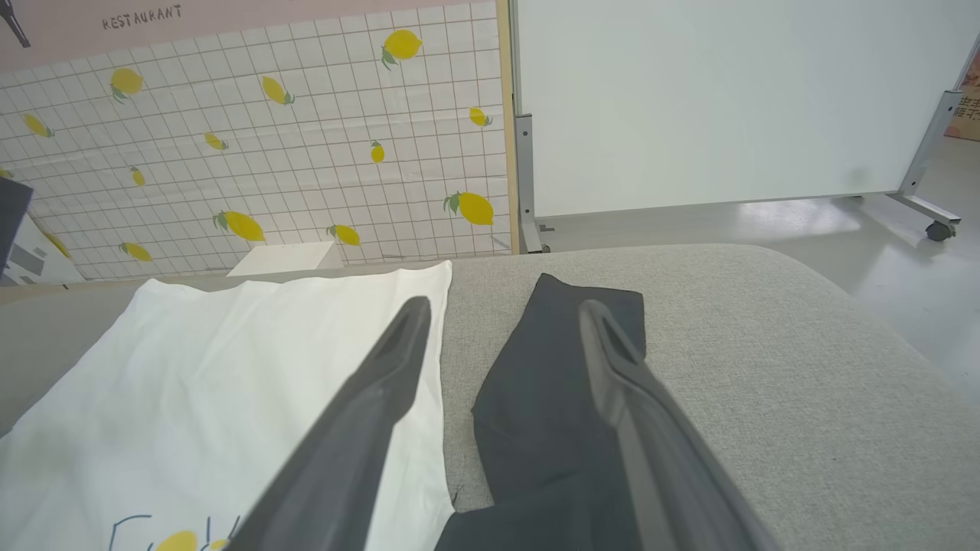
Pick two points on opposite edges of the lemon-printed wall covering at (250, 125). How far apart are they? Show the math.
Physical size ≈ 46.9 cm
Opposite edges: (244, 31), (259, 244)
Size in the image = sqrt((259 - 244)^2 + (244 - 31)^2) = 214 px
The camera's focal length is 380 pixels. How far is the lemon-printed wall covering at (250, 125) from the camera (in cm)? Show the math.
Distance = focal length * physical size / size in the image = 380 * 46.9 / 214 = 83.3 cm
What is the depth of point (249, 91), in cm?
73.4
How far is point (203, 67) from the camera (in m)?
0.708
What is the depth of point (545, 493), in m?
0.191
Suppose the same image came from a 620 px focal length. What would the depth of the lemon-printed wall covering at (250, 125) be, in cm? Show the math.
Distance = focal length * physical size / size in the image = 620 * 46.9 / 214 = 135.9 cm
